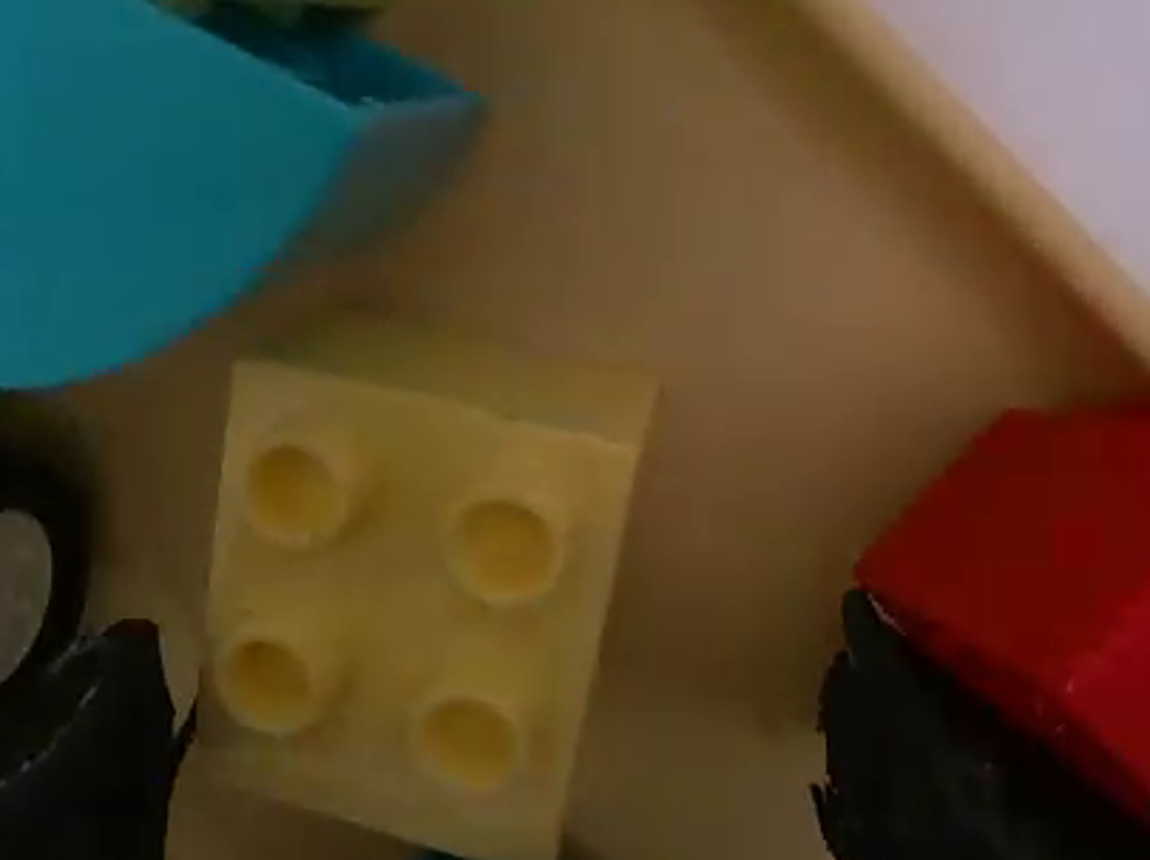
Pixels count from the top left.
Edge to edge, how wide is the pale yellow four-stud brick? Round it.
0.03 m
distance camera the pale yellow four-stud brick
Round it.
0.09 m
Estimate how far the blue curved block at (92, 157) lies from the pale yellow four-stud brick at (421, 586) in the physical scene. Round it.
0.04 m
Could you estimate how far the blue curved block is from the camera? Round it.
0.07 m
